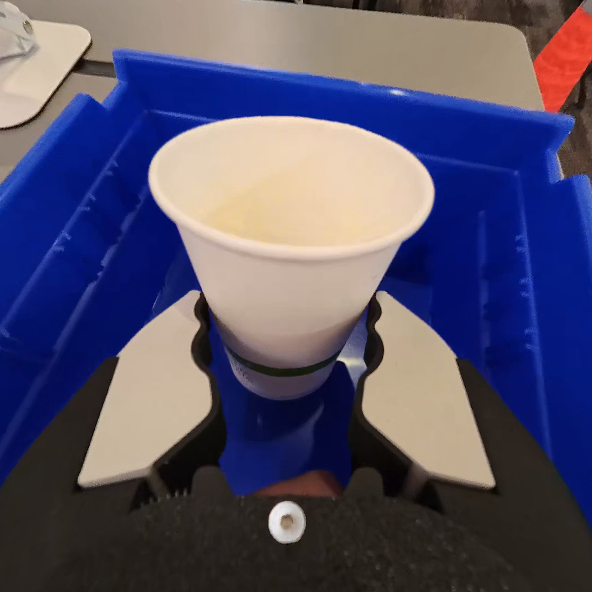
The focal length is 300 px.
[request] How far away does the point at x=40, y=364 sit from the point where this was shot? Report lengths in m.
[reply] 0.126 m
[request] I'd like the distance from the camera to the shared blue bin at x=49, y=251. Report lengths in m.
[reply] 0.126 m
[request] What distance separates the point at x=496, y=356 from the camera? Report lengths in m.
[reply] 0.136 m
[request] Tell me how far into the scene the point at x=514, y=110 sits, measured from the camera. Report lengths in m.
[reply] 0.139 m
